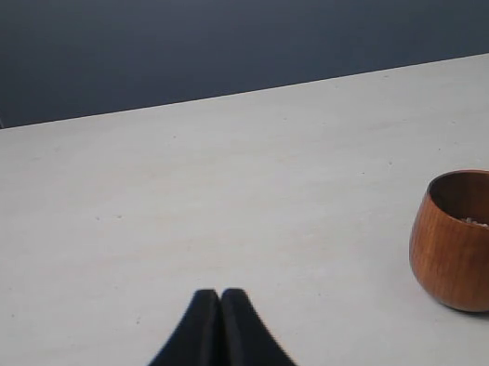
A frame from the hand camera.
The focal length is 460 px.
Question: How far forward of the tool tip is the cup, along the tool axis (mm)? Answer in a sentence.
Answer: The forward offset of the cup from the gripper's fingertips along the tool axis is 148 millimeters.

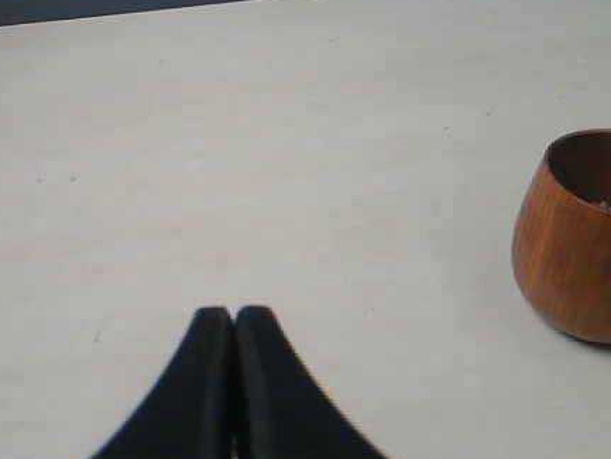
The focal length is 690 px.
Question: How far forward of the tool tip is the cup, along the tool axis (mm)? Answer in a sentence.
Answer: The forward offset of the cup from the gripper's fingertips along the tool axis is 147 millimeters.

